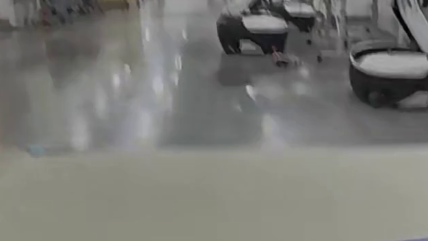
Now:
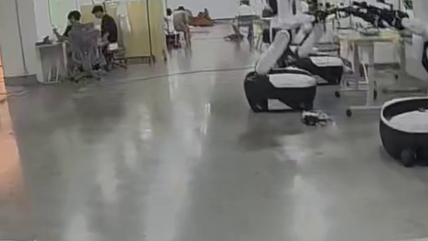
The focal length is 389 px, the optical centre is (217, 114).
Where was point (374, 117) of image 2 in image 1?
[345, 63]
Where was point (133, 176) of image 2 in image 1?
[106, 111]
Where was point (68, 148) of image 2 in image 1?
[40, 87]
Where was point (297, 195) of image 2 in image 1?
[267, 131]
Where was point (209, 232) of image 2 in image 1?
[181, 162]
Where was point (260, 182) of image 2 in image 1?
[231, 115]
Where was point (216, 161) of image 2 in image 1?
[188, 96]
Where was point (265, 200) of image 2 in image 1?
[235, 131]
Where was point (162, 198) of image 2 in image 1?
[135, 128]
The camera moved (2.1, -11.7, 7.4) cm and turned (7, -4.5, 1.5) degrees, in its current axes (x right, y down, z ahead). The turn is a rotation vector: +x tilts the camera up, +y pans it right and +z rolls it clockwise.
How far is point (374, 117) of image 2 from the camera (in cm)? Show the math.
In image 1: (345, 63)
Lens distortion: too large to triangulate
Depth by eye ≈ 346.1 cm
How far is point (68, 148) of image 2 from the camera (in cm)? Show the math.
In image 1: (40, 87)
Lens distortion: too large to triangulate
Depth by eye ≈ 329.5 cm
